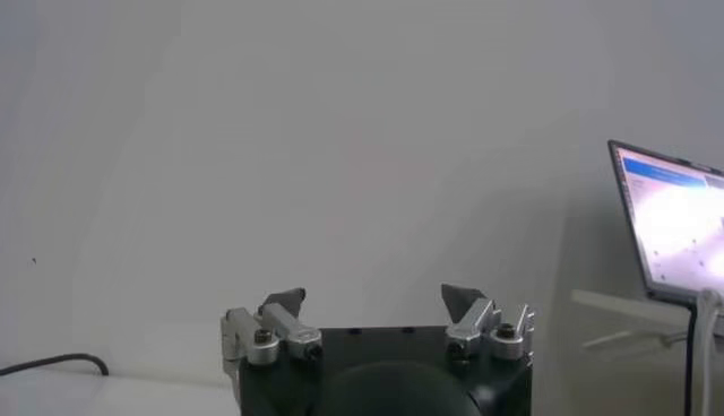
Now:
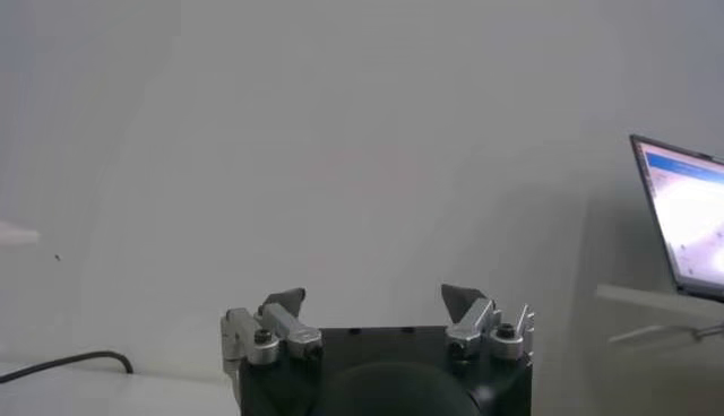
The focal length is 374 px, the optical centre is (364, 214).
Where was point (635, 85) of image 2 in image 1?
[615, 91]
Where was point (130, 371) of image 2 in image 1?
[106, 373]
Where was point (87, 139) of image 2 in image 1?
[66, 144]
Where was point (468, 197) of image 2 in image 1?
[446, 202]
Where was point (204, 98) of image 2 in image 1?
[182, 104]
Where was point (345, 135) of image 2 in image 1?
[323, 140]
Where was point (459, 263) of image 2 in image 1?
[437, 268]
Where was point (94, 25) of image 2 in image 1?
[73, 31]
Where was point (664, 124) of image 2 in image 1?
[644, 131]
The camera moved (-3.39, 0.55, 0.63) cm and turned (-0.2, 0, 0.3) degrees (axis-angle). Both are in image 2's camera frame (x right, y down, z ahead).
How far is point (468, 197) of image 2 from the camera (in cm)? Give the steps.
In image 1: (446, 202)
Lens distortion: small
With the camera's turn undone = (446, 202) rotated by (0.2, 0, -0.3) degrees = (446, 200)
Parallax in x = 446 - 468 = -22 px
Pixels from centre = 446 - 364 = 82 px
Depth = (focal length · move right - pixels from centre · move ahead) / parallax = (374 · (-3.39) - 82 · 0.63) / (-22) = (-1267.86 - 51.66) / (-22) = -1319.52 / (-22) = 60.0 cm
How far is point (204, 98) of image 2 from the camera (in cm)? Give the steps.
In image 1: (182, 104)
Lens distortion: small
With the camera's turn undone = (182, 104) rotated by (0.2, 0, -0.3) degrees = (181, 104)
Parallax in x = 181 - 204 = -23 px
Pixels from centre = 181 - 364 = -183 px
Depth = (focal length · move right - pixels from centre · move ahead) / parallax = (374 · (-3.39) - (-183) · 0.63) / (-23) = (-1267.86 - (-115.29)) / (-23) = -1152.57 / (-23) = 50.1 cm
